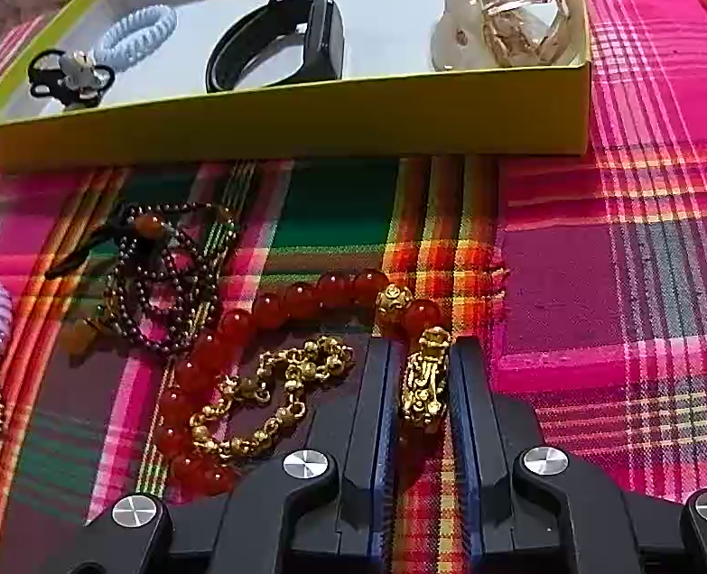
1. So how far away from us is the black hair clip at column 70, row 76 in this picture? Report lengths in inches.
Around 9.0 inches
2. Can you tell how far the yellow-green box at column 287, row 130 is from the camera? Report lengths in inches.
Around 6.8 inches
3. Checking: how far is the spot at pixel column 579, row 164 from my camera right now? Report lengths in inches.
Around 6.0 inches
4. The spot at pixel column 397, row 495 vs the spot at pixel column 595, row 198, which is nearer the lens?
The spot at pixel column 397, row 495
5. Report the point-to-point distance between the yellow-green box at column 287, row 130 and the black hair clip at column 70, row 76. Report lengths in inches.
Around 5.5 inches
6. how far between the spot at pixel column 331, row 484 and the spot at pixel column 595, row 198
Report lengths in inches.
Around 4.4 inches
